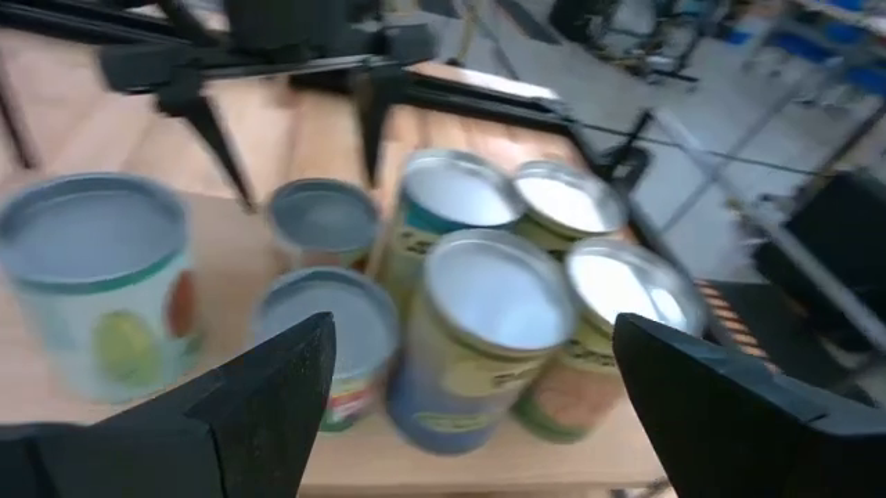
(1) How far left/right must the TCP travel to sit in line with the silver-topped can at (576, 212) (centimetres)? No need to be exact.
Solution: Roughly 7 centimetres right.
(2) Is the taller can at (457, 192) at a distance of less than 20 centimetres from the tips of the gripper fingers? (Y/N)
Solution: Y.
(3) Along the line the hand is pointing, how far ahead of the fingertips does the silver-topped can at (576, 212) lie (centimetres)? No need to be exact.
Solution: Around 15 centimetres to go.
